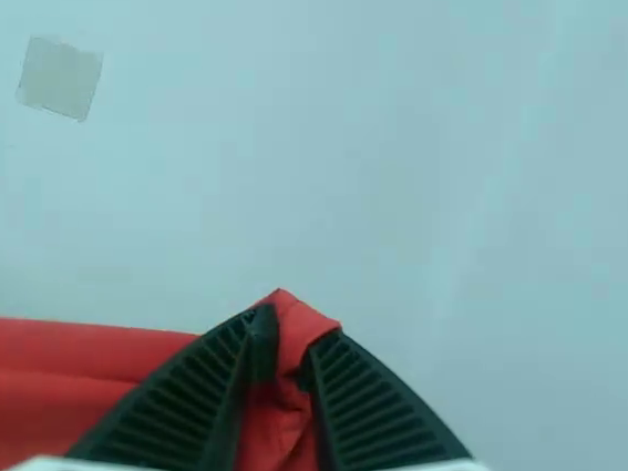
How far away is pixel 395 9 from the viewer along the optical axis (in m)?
0.475

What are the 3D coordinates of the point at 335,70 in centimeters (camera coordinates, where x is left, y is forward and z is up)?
(-2.0, 47.8, 15.9)

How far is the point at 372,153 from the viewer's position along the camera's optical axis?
0.489 meters

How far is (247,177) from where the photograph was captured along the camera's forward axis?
482 millimetres

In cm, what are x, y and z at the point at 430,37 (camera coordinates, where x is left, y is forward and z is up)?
(-11.2, 47.9, 19.1)

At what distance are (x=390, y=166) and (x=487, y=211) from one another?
0.359 feet

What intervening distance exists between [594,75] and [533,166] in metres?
0.105

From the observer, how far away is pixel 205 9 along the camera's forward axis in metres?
0.465

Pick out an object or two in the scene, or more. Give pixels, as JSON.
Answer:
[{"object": "shirt", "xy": [63, 374]}]

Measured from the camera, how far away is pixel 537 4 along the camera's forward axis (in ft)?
1.578

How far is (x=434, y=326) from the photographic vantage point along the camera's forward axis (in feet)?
1.679

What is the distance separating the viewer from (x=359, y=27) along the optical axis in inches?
18.71

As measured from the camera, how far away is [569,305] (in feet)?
1.688

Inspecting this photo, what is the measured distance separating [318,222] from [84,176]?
0.733 ft

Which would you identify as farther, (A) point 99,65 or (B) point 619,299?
(B) point 619,299

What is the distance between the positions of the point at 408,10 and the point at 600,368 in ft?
1.355

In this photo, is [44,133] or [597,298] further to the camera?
[597,298]
